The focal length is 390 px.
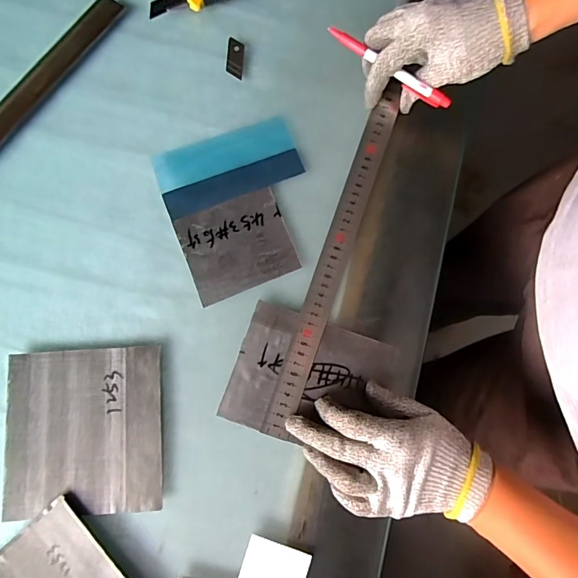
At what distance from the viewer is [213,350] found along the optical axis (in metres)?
0.37

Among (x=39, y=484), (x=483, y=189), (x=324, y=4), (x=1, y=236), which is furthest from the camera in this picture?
(x=483, y=189)

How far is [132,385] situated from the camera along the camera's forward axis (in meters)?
0.36

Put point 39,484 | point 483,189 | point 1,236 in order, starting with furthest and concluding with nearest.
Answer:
point 483,189 → point 1,236 → point 39,484

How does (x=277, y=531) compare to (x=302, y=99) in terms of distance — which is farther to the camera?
(x=302, y=99)

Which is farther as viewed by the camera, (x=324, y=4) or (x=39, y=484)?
(x=324, y=4)

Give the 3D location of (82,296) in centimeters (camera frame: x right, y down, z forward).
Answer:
(-20.2, 0.8, 38.2)

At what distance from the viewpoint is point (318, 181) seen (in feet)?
1.33

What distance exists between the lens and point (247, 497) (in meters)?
0.36

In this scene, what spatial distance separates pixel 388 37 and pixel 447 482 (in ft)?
1.33

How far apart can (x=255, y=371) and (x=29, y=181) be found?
0.994 ft

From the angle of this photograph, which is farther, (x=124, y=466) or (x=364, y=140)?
(x=364, y=140)

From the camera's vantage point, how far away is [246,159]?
0.40 meters

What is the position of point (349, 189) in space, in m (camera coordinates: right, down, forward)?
(0.062, -0.101, 0.397)

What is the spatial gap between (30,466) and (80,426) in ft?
0.17

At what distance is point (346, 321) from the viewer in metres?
0.38

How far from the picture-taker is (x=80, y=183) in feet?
1.33

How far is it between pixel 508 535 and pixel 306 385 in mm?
198

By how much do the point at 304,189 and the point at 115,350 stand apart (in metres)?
0.24

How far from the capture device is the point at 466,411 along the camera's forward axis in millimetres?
516

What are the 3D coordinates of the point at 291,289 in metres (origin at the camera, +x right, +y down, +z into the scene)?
(0.002, 0.000, 0.383)

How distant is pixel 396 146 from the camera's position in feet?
1.39

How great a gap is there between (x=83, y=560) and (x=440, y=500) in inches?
12.21
